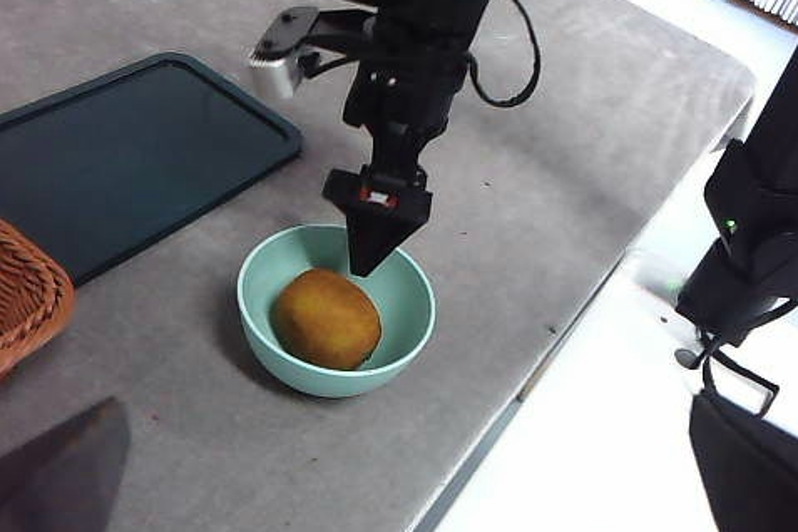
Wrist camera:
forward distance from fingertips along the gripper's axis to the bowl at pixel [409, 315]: 0.33 m
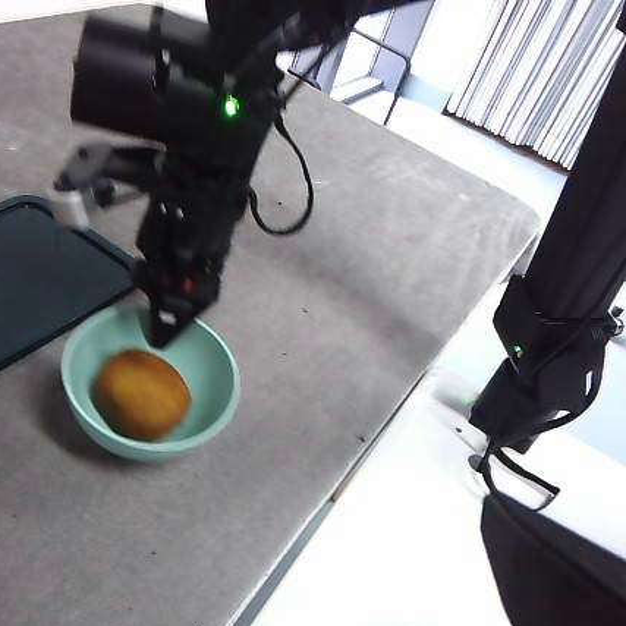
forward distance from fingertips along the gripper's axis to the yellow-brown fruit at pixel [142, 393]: 0.32 m
